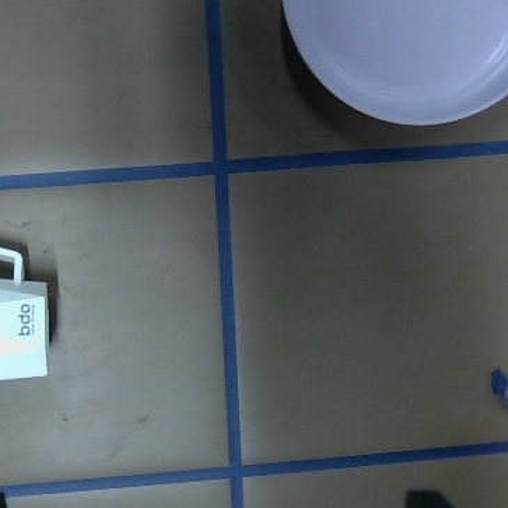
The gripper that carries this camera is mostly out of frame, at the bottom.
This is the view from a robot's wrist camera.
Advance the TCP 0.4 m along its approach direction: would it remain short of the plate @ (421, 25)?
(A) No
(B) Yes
A
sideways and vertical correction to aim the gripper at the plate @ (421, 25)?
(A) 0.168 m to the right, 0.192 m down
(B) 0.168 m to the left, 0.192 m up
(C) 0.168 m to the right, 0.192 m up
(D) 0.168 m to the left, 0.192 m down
C
